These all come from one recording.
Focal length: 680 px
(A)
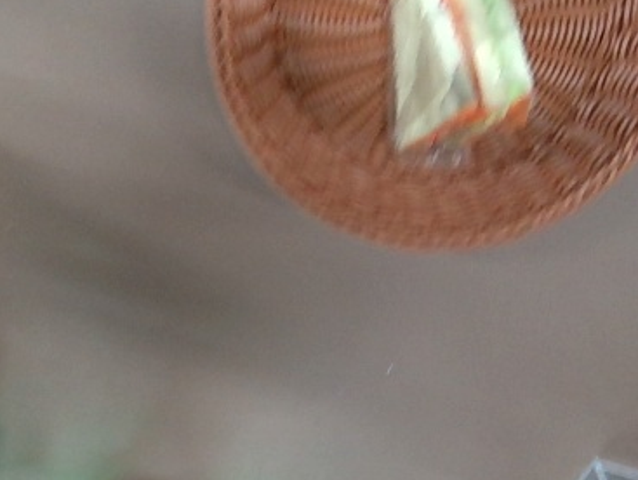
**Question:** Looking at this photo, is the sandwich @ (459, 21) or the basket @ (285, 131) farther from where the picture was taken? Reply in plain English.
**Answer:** The basket is deeper.

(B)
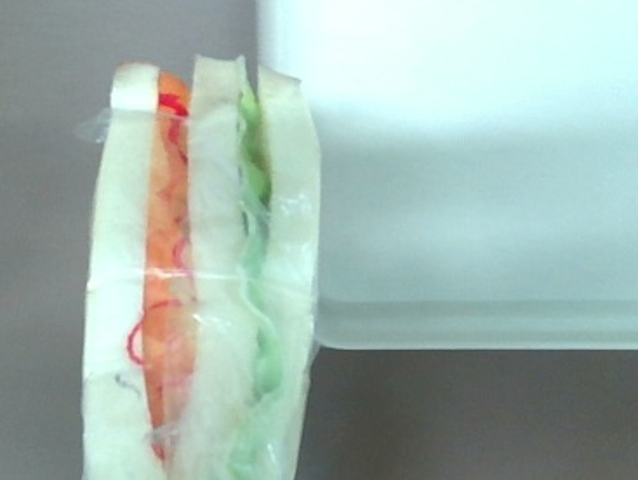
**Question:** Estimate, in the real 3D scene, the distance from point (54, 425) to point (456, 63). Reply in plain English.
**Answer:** Best guess: 9.8 in.

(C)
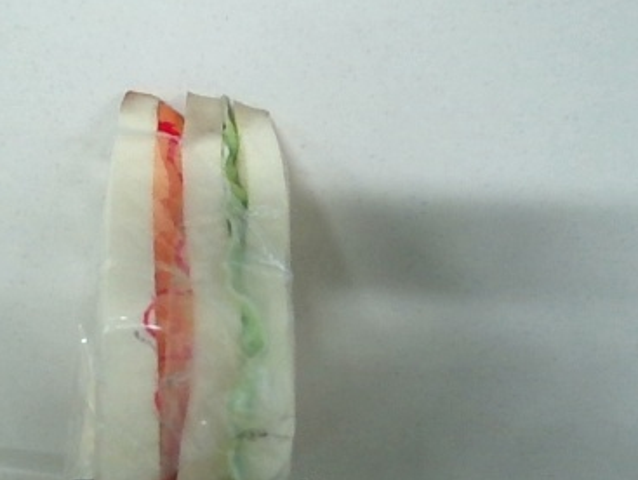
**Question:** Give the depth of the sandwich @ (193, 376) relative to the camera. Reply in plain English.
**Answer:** About 5.6 in from the camera.

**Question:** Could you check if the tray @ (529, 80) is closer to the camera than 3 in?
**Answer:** no

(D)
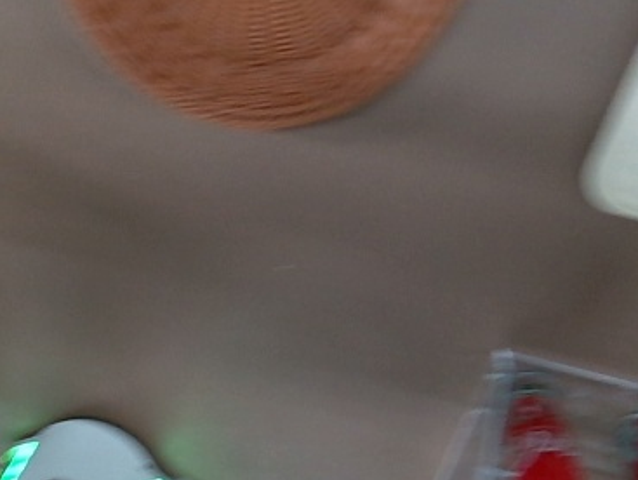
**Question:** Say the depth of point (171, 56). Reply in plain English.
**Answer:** The camera is 20.3 in from point (171, 56).

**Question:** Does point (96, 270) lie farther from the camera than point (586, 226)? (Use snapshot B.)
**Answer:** no

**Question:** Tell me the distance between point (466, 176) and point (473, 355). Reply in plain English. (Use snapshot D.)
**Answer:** I'd say 6.7 in.

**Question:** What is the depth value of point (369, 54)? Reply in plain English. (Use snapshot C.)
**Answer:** It's roughly 8.2 in from the lens.

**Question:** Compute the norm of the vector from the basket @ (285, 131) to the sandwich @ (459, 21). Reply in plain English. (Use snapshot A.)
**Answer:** Estimated: 5.7 in.

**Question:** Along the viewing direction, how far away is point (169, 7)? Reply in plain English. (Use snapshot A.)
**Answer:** The camera is 18.7 in from point (169, 7).

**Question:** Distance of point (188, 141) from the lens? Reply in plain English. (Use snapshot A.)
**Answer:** Its depth is about 20.3 in.

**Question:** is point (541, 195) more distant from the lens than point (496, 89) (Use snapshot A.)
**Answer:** yes

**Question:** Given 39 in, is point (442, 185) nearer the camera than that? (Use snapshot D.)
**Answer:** yes

